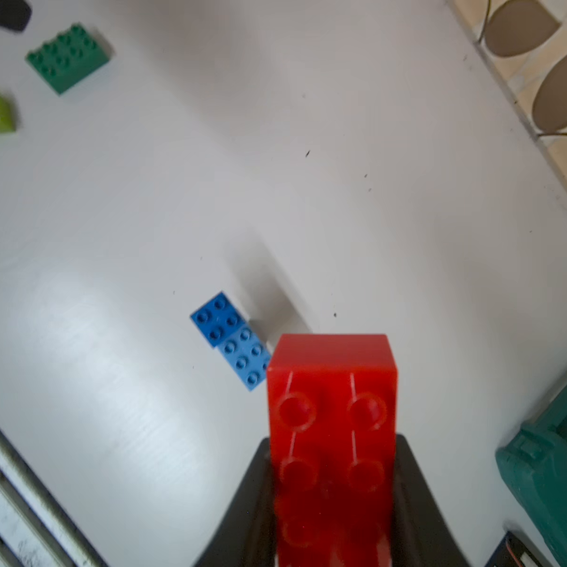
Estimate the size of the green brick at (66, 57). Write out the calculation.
True span ~ 6.4 cm
Opposite edges: (41, 75), (93, 39)
Span in the image = sqrt((93 - 41)**2 + (75 - 39)**2) = 63 px
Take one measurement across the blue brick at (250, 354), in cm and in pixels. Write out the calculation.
True span ~ 3.5 cm
Opposite edges: (233, 368), (264, 345)
Span in the image = sqrt((264 - 233)**2 + (368 - 345)**2) = 39 px
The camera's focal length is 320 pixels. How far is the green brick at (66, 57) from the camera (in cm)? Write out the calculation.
Distance = focal length * true span / span in the image = 320 * 6.4 / 63 = 32.5 cm
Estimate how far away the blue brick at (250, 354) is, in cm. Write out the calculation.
Distance = focal length * true span / span in the image = 320 * 3.5 / 39 = 28.7 cm
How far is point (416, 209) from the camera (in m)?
0.433
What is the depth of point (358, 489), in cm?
7.9
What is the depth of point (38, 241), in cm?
33.2
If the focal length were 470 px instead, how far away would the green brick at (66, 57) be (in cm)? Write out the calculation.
Distance = focal length * true span / span in the image = 470 * 6.4 / 63 = 47.7 cm
